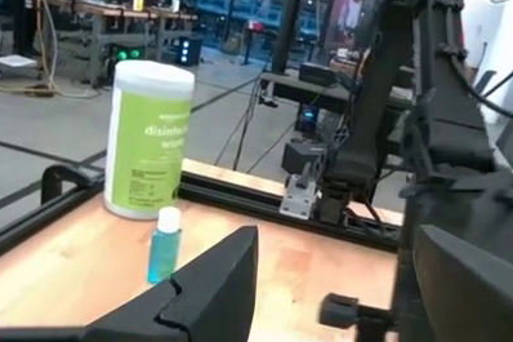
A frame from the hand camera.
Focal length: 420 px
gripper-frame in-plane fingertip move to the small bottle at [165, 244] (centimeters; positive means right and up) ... [-15.7, -18.5]
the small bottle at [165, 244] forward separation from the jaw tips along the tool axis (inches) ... 12.2
